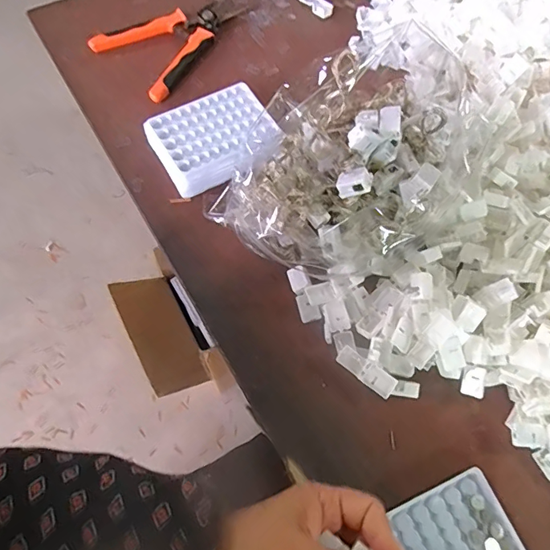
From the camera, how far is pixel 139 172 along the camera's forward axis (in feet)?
1.65

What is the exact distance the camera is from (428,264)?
1.410 ft

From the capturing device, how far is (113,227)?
1.28 metres

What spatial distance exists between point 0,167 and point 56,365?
68.7 centimetres

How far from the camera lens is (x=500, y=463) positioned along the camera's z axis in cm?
39.0

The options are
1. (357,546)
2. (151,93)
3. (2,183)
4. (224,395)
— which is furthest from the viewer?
(2,183)

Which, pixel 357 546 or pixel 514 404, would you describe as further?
pixel 514 404

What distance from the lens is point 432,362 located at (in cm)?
40.9

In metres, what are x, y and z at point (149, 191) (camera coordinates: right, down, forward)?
(-0.139, -0.093, 0.495)

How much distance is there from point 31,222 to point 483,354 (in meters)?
1.26

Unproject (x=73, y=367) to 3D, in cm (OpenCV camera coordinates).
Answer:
(-50.8, 23.3, 113.8)

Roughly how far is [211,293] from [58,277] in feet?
3.08

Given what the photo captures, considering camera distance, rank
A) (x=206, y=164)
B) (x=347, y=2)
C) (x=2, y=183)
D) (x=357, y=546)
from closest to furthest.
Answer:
(x=357, y=546), (x=206, y=164), (x=347, y=2), (x=2, y=183)

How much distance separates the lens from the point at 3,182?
137.1 centimetres

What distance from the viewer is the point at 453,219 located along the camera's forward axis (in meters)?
0.46

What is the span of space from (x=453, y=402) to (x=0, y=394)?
3.633 ft

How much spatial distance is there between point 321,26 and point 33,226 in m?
1.01

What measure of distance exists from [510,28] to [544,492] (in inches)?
18.70

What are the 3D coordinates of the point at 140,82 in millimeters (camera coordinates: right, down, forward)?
(-167, -238, 553)

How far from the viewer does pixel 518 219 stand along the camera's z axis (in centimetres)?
43.5

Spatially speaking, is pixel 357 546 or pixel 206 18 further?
pixel 206 18

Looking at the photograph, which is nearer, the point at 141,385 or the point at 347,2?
the point at 347,2

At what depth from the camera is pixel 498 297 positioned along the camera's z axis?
1.360ft
